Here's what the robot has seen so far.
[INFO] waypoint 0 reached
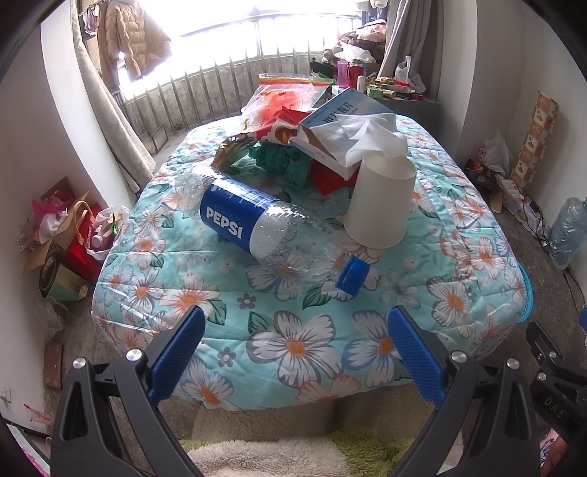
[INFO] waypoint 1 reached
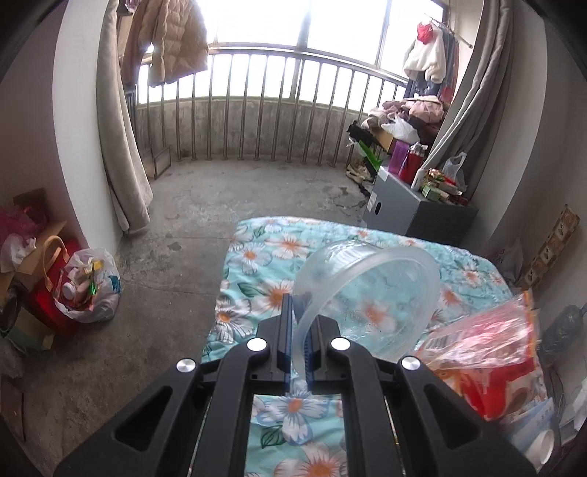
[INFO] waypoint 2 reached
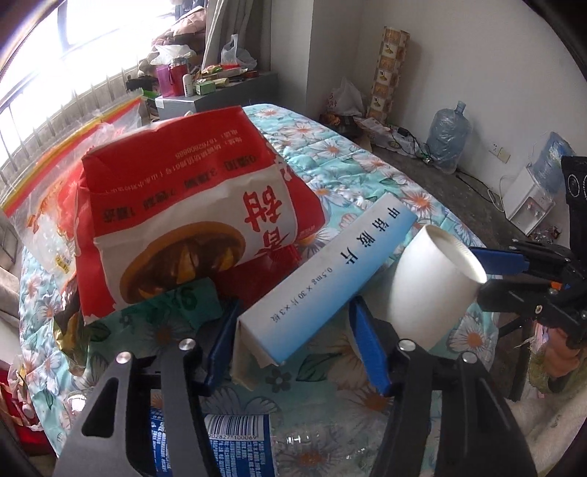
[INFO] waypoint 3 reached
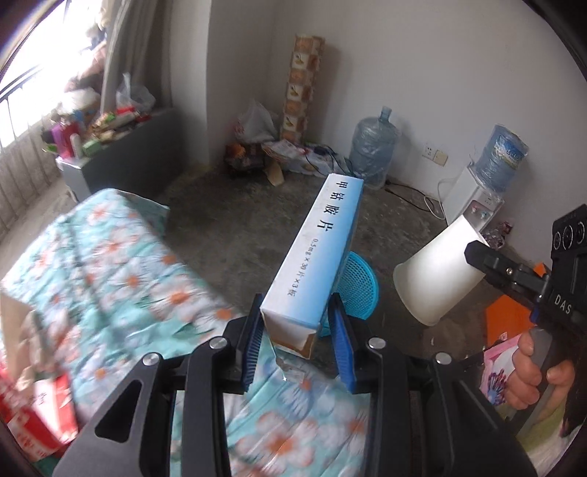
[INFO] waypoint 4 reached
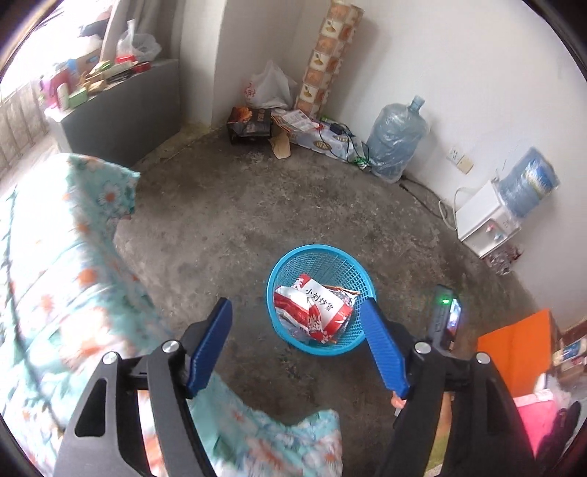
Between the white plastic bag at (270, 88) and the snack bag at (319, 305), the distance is 1078 mm.
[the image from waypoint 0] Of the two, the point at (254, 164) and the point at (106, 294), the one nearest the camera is the point at (106, 294).
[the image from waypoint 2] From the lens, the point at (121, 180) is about 86 mm away.
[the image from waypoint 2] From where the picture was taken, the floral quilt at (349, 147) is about 332 mm away.
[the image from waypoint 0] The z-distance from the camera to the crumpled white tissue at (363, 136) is 158 mm.
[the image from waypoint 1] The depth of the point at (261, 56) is 1327 mm.
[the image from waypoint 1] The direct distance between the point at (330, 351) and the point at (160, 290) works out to 925 mm.
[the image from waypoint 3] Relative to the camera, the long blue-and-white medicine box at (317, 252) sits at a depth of 113 mm.
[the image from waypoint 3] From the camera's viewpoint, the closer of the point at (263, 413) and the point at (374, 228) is the point at (263, 413).
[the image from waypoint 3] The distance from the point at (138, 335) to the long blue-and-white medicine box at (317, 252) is 204 mm.
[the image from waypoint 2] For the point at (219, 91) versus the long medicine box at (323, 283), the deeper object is the point at (219, 91).
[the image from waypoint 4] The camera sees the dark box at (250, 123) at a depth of 877 mm.
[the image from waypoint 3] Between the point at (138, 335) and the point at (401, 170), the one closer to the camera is the point at (138, 335).
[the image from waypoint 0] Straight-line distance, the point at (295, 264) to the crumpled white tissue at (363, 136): 119 mm.
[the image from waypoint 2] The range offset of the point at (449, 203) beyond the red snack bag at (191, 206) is 910 mm.
